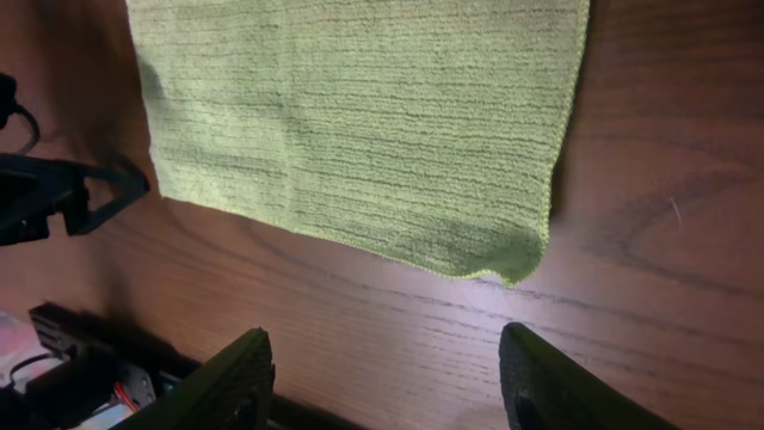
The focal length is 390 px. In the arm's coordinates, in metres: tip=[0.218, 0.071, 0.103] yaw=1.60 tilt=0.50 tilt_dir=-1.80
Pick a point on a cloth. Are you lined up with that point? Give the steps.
Cloth: pixel (359, 117)
Where the gripper would land: (488, 220)
Error right in the picture: about -0.075 m
Error up in the picture: about 0.047 m
Picture right, in the arm's axes = (cos(yaw), sin(yaw)) = (cos(1.60), sin(1.60)) = (-0.029, 1.000)
Picture up, in the arm's axes = (-sin(yaw), cos(yaw)) = (-1.000, -0.029)
Move = error right * picture right + error up * picture up = -0.075 * (-0.029, 1.000) + 0.047 * (-1.000, -0.029) = (-0.045, -0.076) m
Target = tip + move = (0.218, 0.071) + (-0.045, -0.076) = (0.173, -0.005) m
Length of the move = sqrt((-0.045)^2 + (-0.076)^2) = 0.088 m
Lined up (within 0.02 m)? 0.088 >= 0.02, so no
